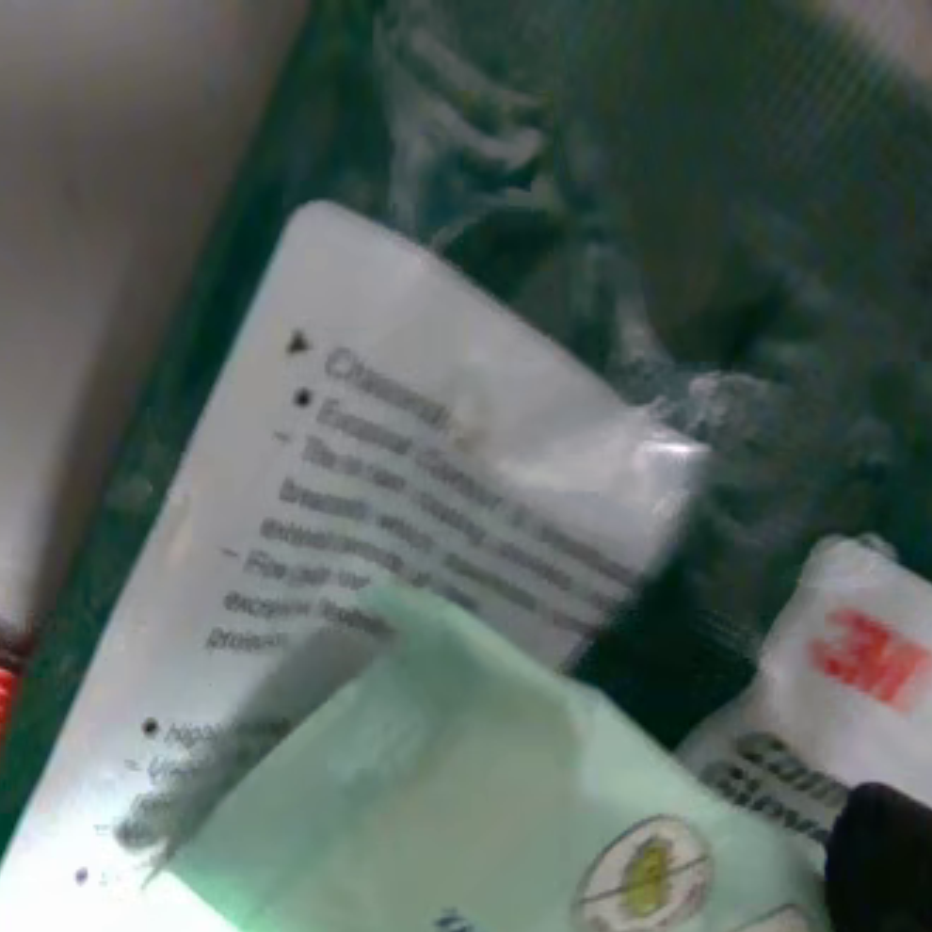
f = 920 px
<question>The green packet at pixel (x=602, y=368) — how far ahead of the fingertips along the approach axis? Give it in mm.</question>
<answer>13 mm</answer>
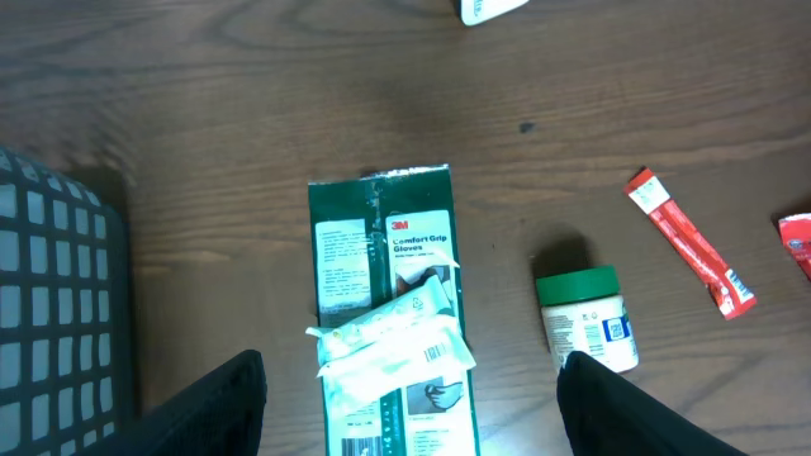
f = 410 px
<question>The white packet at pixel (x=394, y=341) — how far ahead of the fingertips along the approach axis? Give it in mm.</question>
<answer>201 mm</answer>
